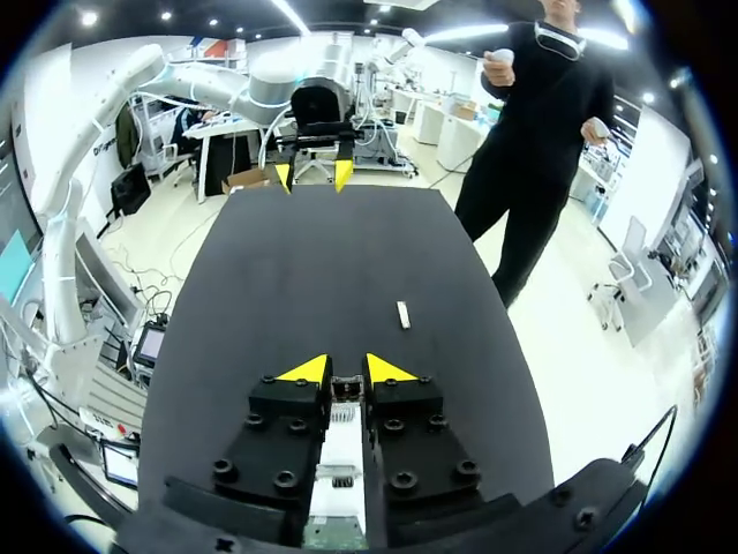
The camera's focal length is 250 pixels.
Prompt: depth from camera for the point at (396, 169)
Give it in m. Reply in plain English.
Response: It's about 2.45 m away.

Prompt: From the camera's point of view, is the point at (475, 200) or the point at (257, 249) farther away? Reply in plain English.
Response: Looks like the point at (475, 200).

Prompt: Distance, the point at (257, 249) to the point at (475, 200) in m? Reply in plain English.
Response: Approximately 0.84 m.

